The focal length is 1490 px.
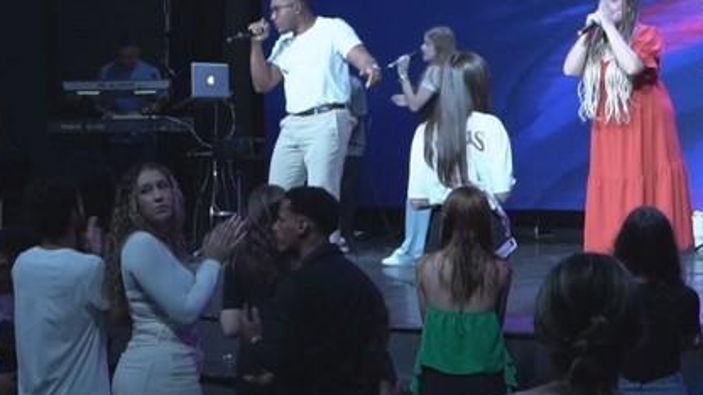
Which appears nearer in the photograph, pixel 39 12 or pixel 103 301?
pixel 103 301

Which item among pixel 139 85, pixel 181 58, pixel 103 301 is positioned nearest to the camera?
pixel 103 301

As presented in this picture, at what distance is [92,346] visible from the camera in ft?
14.3

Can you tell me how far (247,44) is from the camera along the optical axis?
12.3 meters

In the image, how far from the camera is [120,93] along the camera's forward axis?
1000cm

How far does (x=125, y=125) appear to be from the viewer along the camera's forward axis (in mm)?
9723

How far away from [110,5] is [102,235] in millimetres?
6416

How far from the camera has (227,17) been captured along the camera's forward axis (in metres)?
12.0

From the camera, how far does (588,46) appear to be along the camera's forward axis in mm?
7661

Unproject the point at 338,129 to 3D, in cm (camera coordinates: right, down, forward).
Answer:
(-7, -40, 862)

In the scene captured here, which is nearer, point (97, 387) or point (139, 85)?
point (97, 387)

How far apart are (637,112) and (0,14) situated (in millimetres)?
5509

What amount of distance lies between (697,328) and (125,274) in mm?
1644

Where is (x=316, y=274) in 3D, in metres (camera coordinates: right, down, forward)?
(-0.10, 0.21, 4.12)

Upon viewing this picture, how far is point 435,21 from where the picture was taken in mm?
11247

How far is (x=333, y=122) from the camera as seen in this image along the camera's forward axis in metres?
8.58

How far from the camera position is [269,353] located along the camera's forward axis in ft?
13.6

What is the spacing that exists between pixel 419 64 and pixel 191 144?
6.05 ft

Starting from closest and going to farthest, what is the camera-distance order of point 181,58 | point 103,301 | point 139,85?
point 103,301 → point 139,85 → point 181,58

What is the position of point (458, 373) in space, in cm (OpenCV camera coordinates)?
(32, 53, 451)

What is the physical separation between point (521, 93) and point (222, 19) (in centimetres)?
262

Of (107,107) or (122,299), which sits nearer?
(122,299)

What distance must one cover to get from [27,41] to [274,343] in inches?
299
